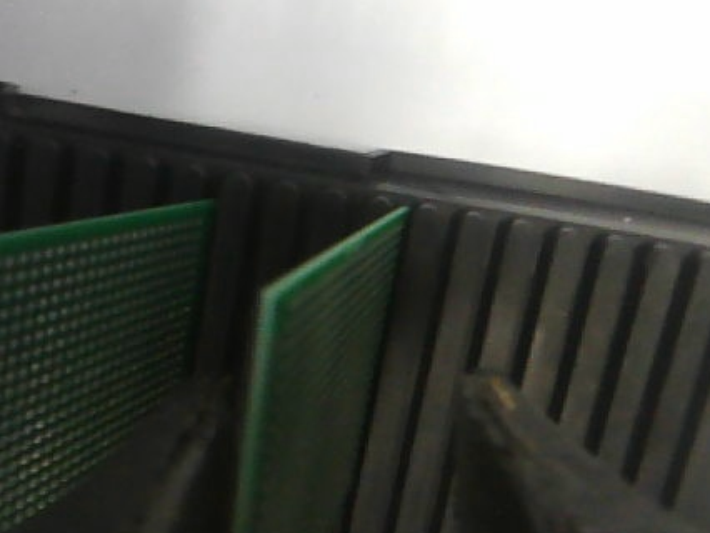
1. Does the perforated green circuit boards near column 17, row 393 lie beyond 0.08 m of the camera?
Yes.
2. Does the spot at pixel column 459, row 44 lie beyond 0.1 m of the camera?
Yes.
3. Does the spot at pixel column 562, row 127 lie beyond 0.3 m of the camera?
No.
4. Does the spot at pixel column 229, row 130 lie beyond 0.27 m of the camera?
No.
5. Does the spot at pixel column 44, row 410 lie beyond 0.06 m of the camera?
Yes.
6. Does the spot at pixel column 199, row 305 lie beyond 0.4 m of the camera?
No.
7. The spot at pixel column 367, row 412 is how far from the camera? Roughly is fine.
It's 0.17 m away.
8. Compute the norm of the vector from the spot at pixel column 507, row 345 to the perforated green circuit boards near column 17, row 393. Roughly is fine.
About 0.09 m.
